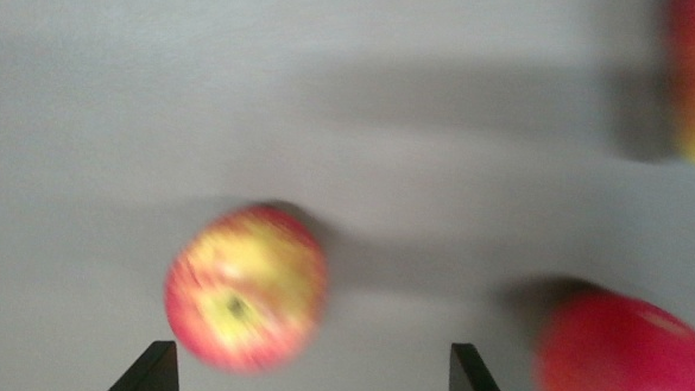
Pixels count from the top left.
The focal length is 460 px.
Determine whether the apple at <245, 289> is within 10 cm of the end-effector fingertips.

Yep.

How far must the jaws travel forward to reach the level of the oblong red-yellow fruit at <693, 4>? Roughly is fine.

Roughly 4 cm.

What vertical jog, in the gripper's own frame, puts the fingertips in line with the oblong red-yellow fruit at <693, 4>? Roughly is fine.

Up 14 cm.

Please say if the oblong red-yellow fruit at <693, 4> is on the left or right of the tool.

Right.

